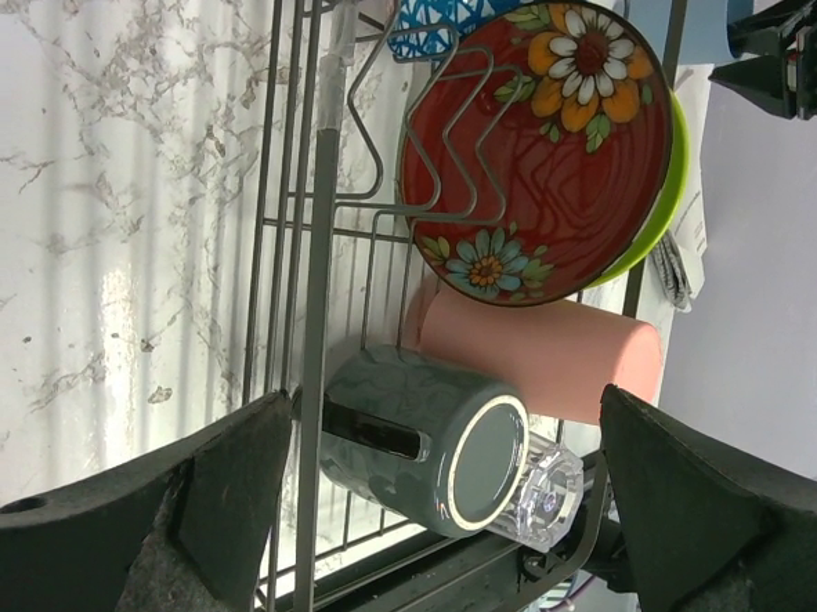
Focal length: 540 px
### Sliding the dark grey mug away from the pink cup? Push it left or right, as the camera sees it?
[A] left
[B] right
A

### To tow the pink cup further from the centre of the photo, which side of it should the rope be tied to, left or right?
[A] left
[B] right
B

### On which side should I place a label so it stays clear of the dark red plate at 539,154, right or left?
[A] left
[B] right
A

